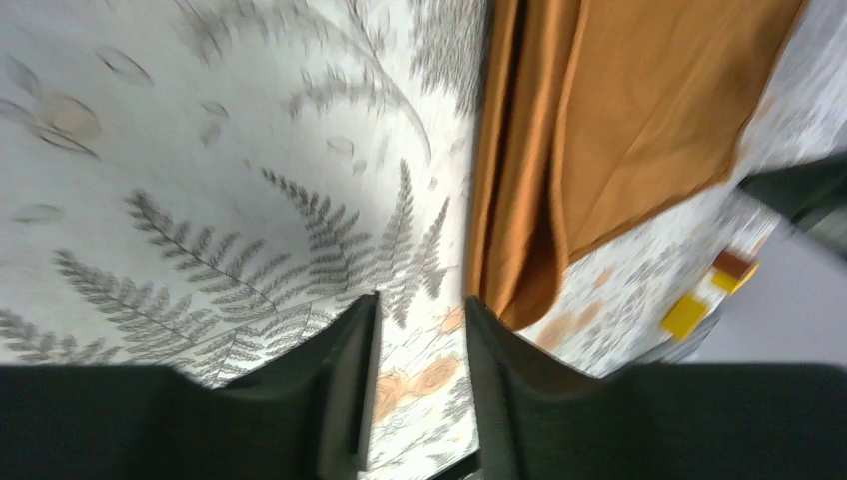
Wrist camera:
Distance from the claw tips to the yellow block at x=689, y=310 is estimated at 433 millimeters.
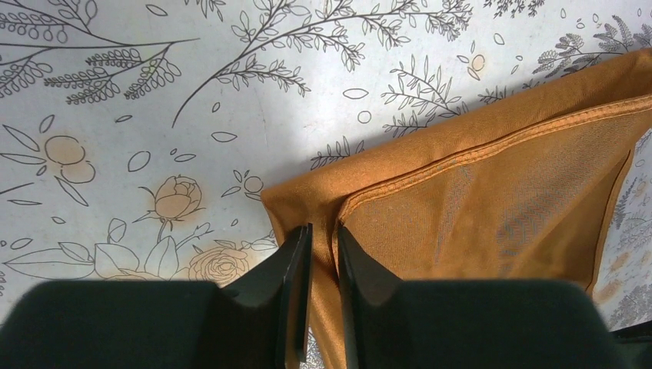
Distance from the claw tips to the cloth at x=478, y=199 is estimated at 96 millimeters.
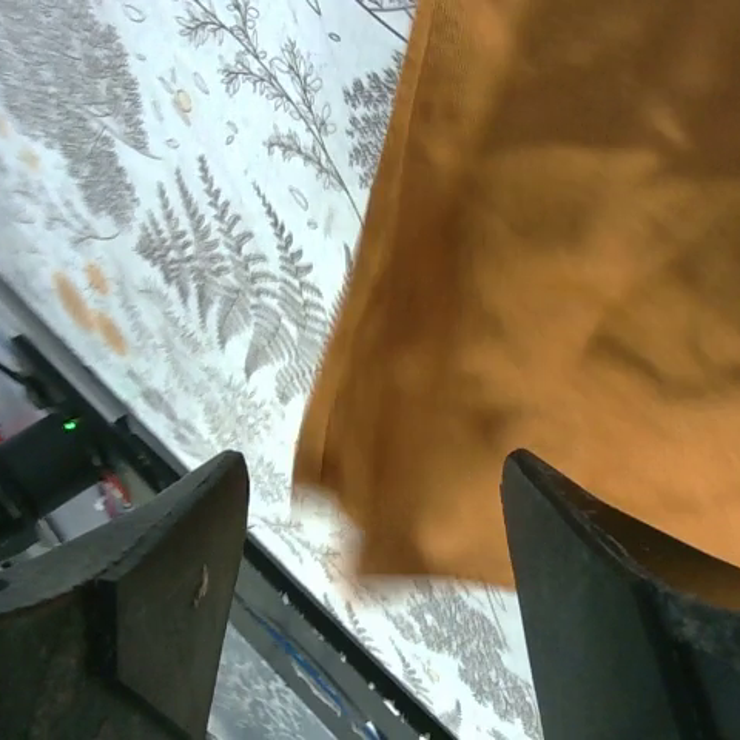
Distance from the claw tips to the cloth at x=686, y=281 is estimated at 76 millimeters.
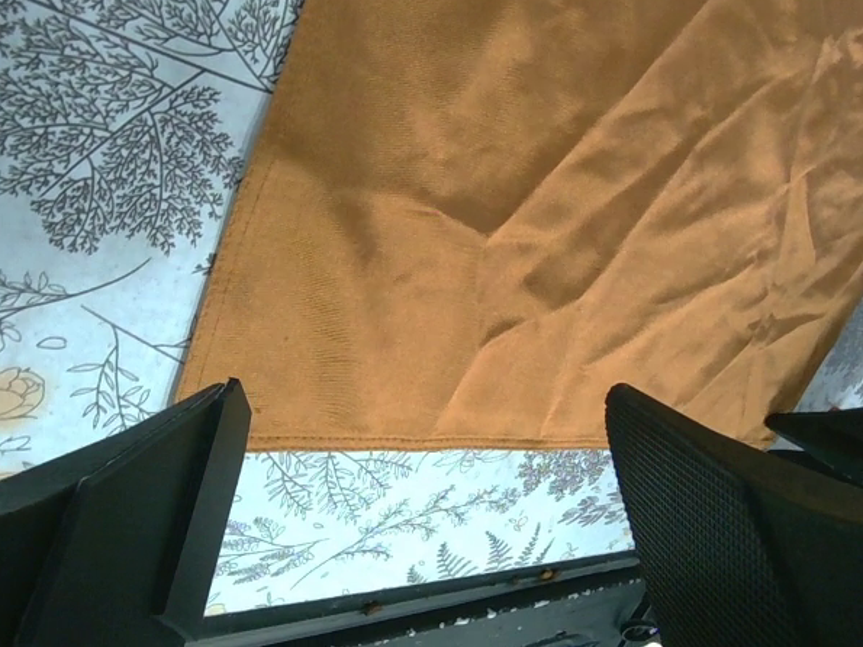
Distance from the claw tips to the cloth at x=601, y=157 is estimated at 152 millimeters.
